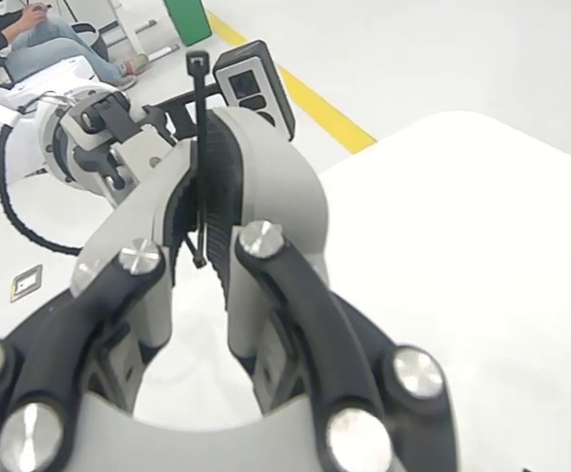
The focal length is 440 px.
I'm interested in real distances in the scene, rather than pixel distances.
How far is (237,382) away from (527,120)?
139.9cm

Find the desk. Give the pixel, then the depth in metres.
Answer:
(558, 288), 0.404 metres

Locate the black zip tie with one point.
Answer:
[200, 163]

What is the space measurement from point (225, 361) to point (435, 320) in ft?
0.590

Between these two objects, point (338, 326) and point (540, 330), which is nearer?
point (338, 326)

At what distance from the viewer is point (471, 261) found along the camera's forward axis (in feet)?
1.420

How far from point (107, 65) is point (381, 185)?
2138 millimetres

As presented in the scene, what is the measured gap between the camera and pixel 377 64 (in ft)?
6.004

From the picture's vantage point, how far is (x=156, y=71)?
2.292m

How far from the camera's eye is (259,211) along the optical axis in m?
0.096

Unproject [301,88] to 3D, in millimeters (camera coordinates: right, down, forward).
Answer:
(65, -647, 1835)

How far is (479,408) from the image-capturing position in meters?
0.364

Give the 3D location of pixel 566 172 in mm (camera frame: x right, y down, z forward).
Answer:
(261, -70, 471)

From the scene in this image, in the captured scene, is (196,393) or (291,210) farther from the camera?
(196,393)

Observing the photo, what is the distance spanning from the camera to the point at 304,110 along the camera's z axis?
1726mm

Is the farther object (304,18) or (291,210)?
(304,18)

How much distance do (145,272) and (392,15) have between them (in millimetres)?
2317

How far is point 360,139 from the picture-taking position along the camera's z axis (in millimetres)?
1550

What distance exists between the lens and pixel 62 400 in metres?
0.063
